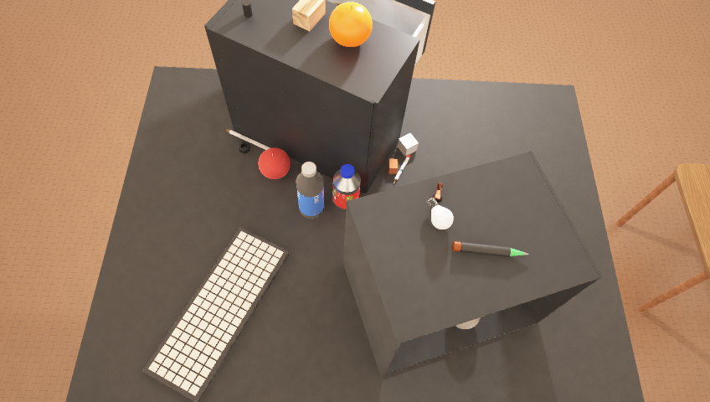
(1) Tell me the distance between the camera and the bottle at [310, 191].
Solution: approximately 109.8 centimetres
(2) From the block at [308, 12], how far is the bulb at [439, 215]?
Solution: approximately 46.9 centimetres
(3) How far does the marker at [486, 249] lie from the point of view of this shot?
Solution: approximately 85.0 centimetres
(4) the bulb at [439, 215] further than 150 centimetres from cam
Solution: no
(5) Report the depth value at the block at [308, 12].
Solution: approximately 99.1 centimetres
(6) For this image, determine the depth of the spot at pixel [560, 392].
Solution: approximately 105.5 centimetres
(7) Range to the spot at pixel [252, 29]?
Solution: approximately 101.6 centimetres
